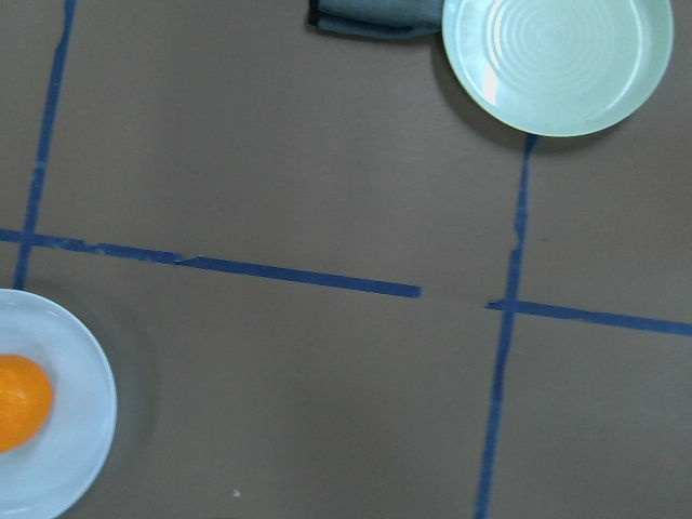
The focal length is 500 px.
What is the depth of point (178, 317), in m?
0.405
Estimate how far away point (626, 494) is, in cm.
39.6
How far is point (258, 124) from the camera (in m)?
0.416
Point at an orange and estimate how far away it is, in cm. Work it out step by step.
Position in the image: (16, 403)
Edge pixels: (26, 358), (26, 442)
Size in pixels = 442 − 358 = 84 px
True size ≈ 6.3 cm
Depth = focal length × true size / size in pixels = 500 × 6.3 / 84 = 37.5 cm
